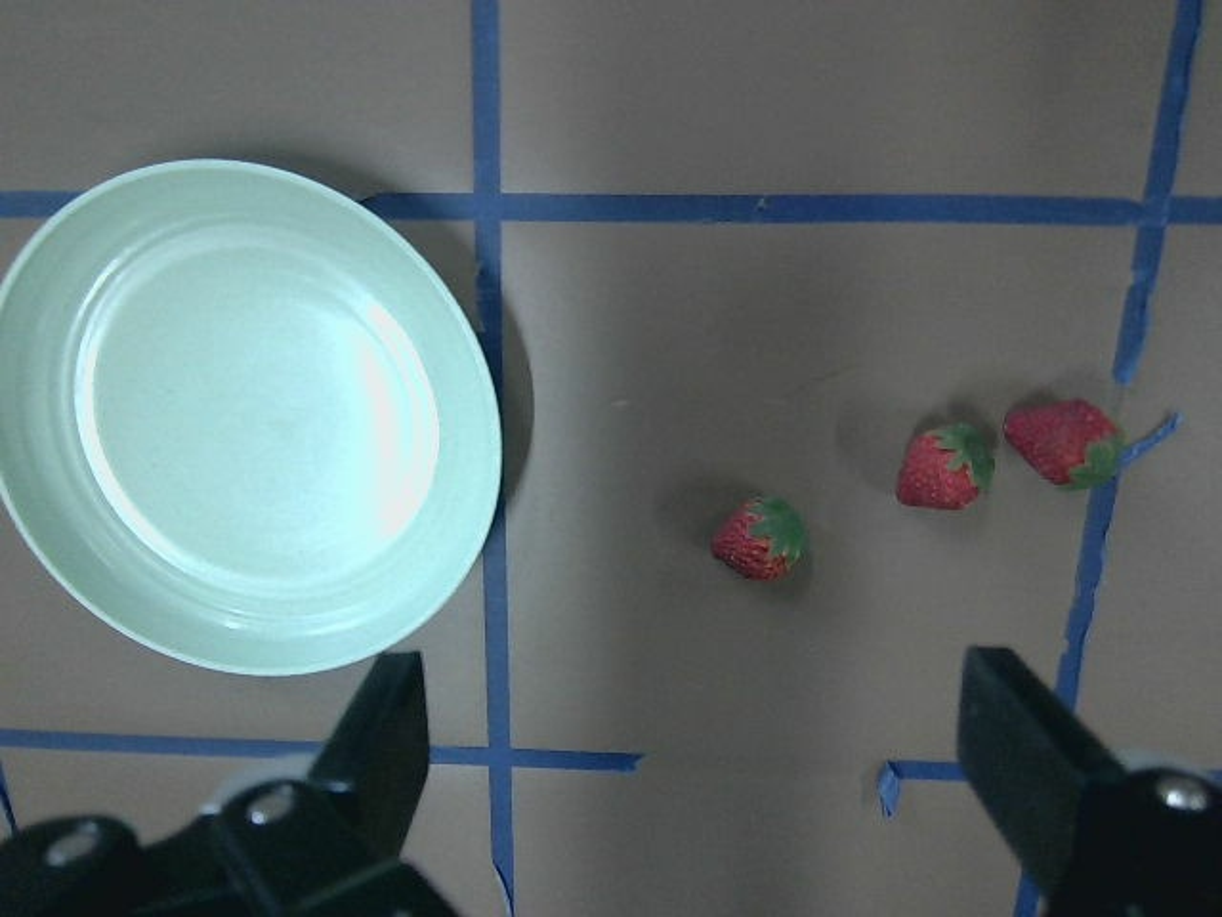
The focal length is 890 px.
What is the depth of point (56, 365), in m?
0.337
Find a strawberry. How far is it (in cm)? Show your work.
Location: (760, 539)
Edge pixels: (738, 571), (788, 504)
Size in pixels = √((788 − 738)² + (571 − 504)²) = 84 px
Physical size ≈ 3.2 cm
Distance = focal length × physical size ÷ size in pixels = 890 × 3.2 ÷ 84 = 33.9 cm
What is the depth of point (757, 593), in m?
0.365
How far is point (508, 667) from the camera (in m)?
0.380
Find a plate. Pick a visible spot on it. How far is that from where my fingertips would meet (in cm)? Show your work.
Where the fingertips would meet: pixel (690, 672), depth ≈ 15.9 cm
Plate: pixel (252, 425), depth ≈ 34.7 cm
Forward = object depth − fingertip depth = 34.7 − 15.9 = 18.8 cm
Right of the fingertips ≈ -15.7 cm
Down from the fingertips ≈ -5.0 cm
Distance = √(forward² + right² + down²) = √(18.8² + (-15.7)² + (-5.0)²) = 25.0 cm
